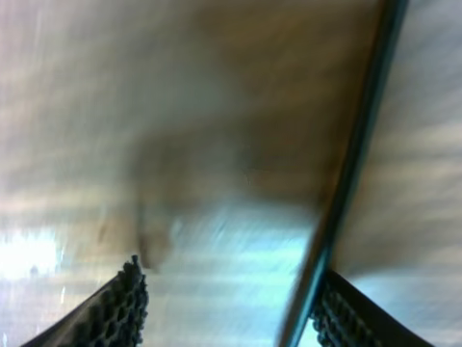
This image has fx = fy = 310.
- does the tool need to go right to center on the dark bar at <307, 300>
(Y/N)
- Y
